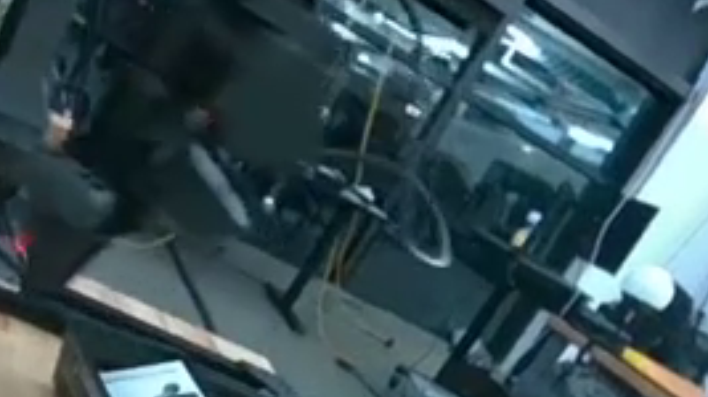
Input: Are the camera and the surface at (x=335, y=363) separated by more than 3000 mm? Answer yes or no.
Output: Yes
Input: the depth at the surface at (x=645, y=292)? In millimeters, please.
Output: Looks like 3843 mm.
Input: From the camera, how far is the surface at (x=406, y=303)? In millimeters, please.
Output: Its depth is about 4933 mm.
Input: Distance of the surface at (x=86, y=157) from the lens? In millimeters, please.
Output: It's about 486 mm away.
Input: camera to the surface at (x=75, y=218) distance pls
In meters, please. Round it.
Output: Estimated at 0.49 m.
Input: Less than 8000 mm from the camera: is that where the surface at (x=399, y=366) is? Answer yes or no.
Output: Yes
